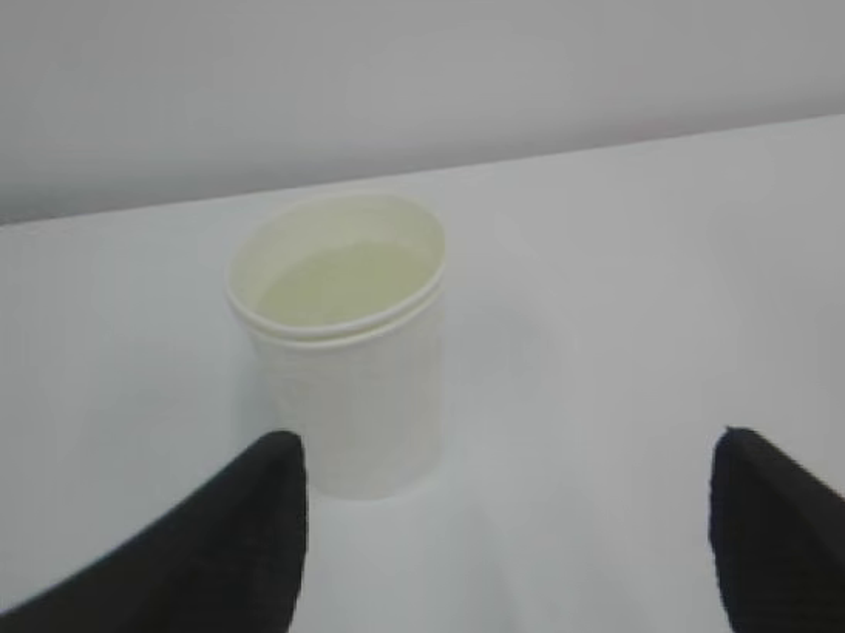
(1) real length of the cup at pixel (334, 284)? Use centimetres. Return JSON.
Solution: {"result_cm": 10}
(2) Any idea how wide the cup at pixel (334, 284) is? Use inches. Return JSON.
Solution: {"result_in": 2}
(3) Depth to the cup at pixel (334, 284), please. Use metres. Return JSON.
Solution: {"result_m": 0.25}
